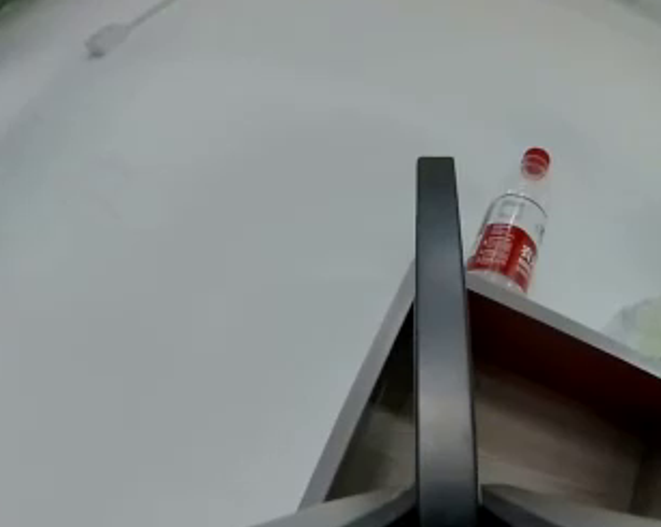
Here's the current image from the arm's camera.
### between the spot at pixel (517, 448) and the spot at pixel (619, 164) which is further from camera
spot at pixel (619, 164)

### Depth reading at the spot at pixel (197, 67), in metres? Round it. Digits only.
0.62

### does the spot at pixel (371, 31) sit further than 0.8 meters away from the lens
no

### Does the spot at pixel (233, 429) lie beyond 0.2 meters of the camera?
yes

